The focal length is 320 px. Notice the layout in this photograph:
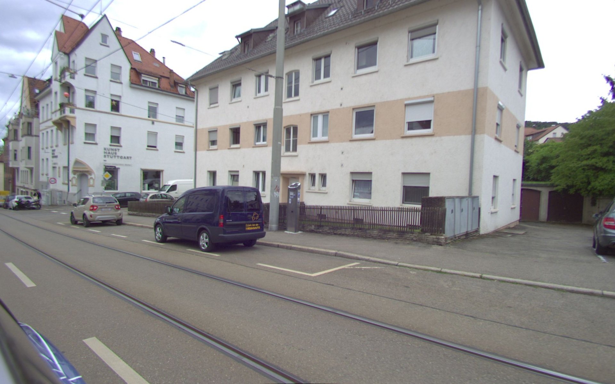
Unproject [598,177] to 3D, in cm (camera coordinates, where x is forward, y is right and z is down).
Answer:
(1844, 1705, -74)

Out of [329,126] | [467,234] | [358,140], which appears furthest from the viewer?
[329,126]

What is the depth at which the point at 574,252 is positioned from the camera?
25.4 ft

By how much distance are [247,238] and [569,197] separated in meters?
23.0

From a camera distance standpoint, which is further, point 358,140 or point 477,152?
point 358,140

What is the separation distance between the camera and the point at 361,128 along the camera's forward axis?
15.9 m

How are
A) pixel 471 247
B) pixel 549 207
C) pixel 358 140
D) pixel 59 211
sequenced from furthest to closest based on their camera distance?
pixel 59 211, pixel 549 207, pixel 358 140, pixel 471 247

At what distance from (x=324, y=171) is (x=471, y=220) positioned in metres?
7.32

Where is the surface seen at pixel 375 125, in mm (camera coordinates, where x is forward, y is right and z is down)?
(14061, 3200, -2800)

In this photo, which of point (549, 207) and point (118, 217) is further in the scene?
point (549, 207)

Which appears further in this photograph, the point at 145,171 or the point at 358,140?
the point at 145,171

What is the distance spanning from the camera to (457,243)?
883 cm

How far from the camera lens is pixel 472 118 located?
11501mm

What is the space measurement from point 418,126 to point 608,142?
12.5 metres

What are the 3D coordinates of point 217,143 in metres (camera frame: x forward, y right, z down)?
(21.97, -5.82, -3.16)

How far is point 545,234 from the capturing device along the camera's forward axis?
13.7 m

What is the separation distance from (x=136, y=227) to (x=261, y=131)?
8431 mm

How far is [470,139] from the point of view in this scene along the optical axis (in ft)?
37.9

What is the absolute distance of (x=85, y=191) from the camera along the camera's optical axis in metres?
32.2

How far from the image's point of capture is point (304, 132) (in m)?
16.8

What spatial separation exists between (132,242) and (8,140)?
69316 mm

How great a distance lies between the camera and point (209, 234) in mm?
8307

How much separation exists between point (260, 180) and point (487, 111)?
12.3 metres
